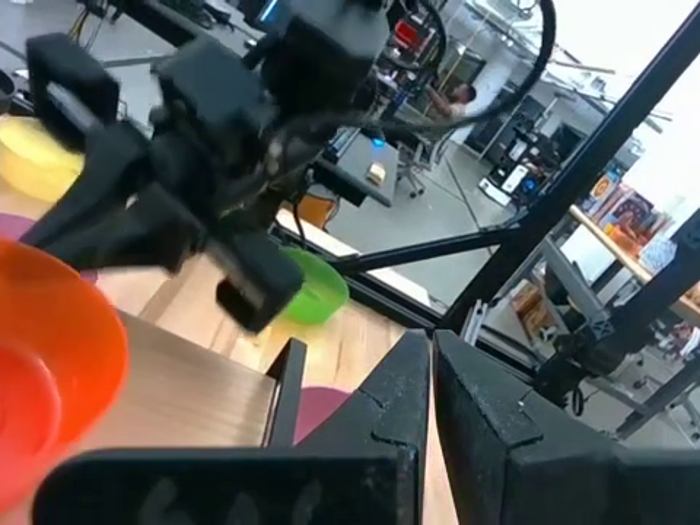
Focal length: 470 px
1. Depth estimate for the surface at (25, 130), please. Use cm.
57.5 centimetres.
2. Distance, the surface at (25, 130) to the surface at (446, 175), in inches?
187.0 inches.
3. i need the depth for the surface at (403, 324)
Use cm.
76.7 centimetres.
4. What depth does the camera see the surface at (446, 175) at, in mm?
5037 millimetres.
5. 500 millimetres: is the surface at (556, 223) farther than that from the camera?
Yes.
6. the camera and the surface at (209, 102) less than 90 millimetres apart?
No.
